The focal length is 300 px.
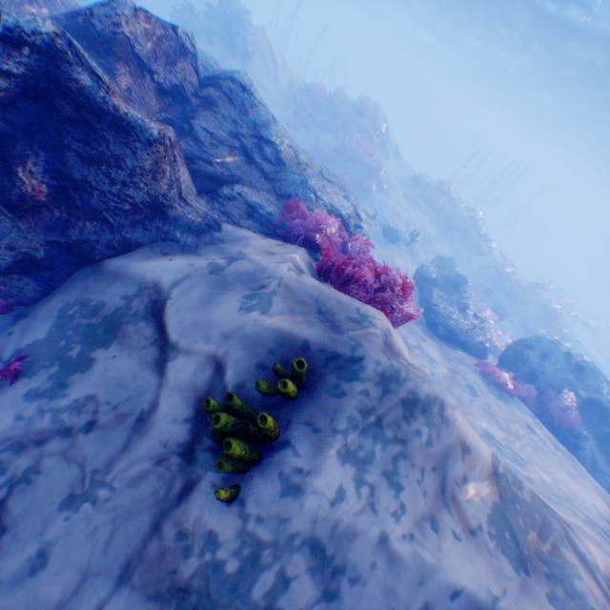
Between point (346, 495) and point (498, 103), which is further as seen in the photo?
point (498, 103)

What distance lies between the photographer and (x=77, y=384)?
343cm

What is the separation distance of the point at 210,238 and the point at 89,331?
2.13 meters

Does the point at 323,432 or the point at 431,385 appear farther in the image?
the point at 431,385

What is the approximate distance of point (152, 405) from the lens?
314 centimetres

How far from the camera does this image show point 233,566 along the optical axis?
2518mm

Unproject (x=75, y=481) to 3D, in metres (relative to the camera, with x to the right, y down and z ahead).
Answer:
(-2.23, 1.72, 2.97)

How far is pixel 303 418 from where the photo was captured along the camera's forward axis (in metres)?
2.88

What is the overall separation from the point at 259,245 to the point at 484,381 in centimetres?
797

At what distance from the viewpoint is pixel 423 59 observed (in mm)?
51406

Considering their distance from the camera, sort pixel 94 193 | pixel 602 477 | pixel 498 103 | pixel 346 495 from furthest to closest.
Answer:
pixel 498 103 → pixel 602 477 → pixel 94 193 → pixel 346 495

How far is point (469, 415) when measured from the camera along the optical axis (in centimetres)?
734

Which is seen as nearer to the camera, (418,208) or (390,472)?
(390,472)

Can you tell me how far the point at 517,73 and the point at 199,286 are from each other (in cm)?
3938

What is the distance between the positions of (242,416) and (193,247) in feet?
10.1

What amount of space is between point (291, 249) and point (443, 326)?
7.85 meters

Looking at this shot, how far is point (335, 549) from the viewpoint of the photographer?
252 centimetres

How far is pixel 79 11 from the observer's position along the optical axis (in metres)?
4.85

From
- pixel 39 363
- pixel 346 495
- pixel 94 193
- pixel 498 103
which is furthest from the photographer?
pixel 498 103

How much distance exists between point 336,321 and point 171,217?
126 inches

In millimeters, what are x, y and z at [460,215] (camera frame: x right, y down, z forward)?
(11528, -6592, 22562)

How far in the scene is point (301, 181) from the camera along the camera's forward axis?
6.42 metres

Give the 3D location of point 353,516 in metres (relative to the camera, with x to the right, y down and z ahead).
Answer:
(0.40, 1.76, 2.54)
